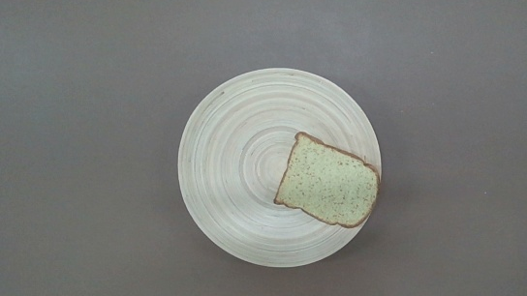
Query: The bread seen at x=327, y=182 — how wide is it in reality? Tell me briefly.
Result: The bread seen at x=327, y=182 is approximately 5.5 in in width.
Query: Can you estimate how far the plate seen at x=237, y=138 is from the bread seen at x=327, y=182? Answer in a sentence.
Result: A straight line from the bread seen at x=327, y=182 to the plate seen at x=237, y=138 would be 5.9 in long.
Query: What depth does the camera see the plate seen at x=237, y=138 at? Answer in a sentence.
Result: From the viewpoint of this photo, the plate seen at x=237, y=138 is 22.2 in away.
